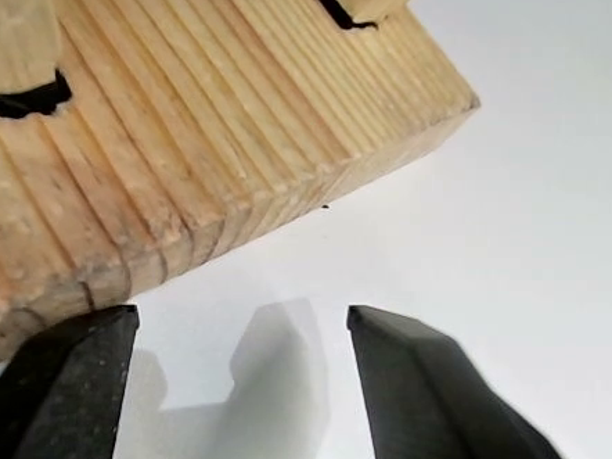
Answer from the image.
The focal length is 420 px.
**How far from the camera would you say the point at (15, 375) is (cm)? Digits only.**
5.7

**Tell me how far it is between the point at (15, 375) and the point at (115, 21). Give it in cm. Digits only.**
8.9

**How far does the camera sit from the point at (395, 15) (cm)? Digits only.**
16.7

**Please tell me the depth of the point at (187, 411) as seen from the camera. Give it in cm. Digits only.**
10.0

